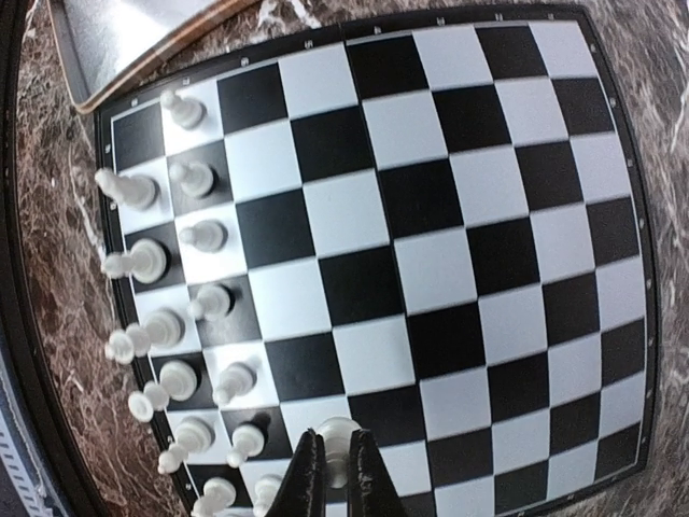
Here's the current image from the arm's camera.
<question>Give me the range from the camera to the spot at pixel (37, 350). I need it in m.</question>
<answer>That's 0.193 m.</answer>
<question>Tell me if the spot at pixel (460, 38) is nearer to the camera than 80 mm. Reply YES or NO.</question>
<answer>NO</answer>
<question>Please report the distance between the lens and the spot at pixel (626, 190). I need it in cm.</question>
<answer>Roughly 14.2 cm.</answer>
